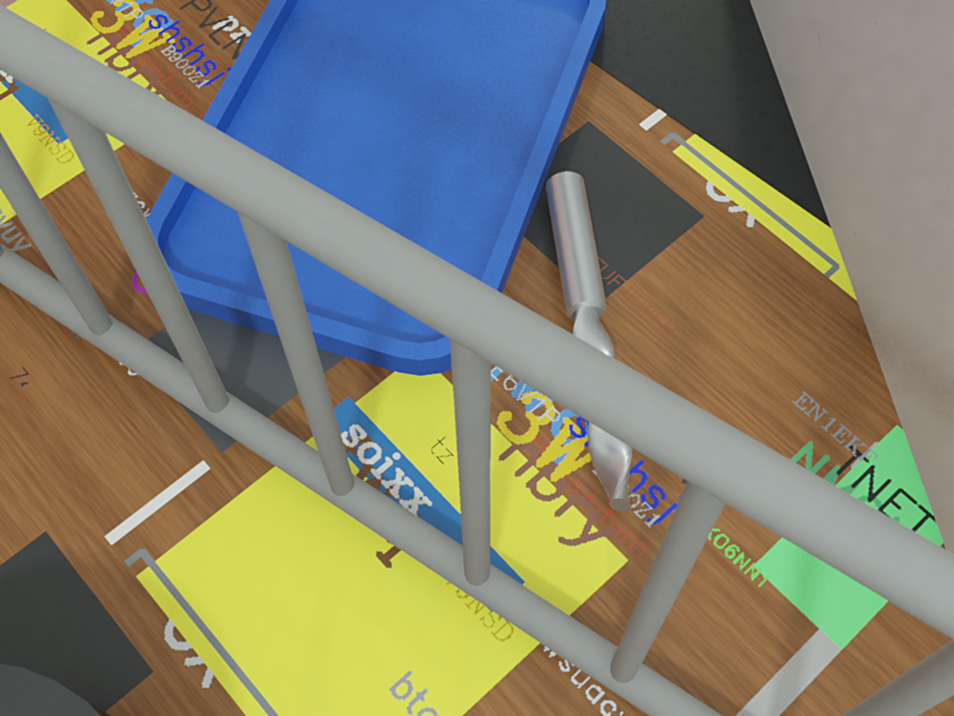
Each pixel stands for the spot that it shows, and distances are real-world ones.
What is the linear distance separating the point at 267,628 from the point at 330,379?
7.7cm

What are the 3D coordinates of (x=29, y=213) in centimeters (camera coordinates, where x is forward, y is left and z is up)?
(28.9, 11.3, 3.7)

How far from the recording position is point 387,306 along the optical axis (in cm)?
35.8

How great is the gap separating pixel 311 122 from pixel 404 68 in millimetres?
39

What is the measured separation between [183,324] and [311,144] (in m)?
0.119

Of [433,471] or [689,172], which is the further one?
[689,172]

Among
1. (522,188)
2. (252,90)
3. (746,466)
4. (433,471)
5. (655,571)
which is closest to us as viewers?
(746,466)

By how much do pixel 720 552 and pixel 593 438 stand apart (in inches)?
1.88

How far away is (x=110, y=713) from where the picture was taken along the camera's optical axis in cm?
30.5

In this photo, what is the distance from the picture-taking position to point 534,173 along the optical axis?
1.220 feet

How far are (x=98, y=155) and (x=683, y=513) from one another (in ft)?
0.436

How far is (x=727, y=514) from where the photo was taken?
0.329m

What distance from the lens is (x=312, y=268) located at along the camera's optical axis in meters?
0.365

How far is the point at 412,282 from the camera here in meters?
0.182

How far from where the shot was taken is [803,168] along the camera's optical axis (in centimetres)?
38.5

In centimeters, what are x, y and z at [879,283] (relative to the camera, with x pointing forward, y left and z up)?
(34.3, -12.0, 2.2)

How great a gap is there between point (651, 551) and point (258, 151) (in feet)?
0.609

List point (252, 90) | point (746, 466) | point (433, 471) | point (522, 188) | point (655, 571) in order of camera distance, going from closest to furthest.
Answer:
point (746, 466)
point (655, 571)
point (433, 471)
point (522, 188)
point (252, 90)

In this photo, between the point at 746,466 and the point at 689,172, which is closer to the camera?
the point at 746,466

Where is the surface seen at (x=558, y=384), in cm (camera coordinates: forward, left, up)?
(17.5, -1.2, -0.4)

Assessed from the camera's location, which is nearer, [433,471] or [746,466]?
[746,466]

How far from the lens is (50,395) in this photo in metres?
0.349

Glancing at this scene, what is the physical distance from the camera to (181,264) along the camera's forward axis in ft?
1.201
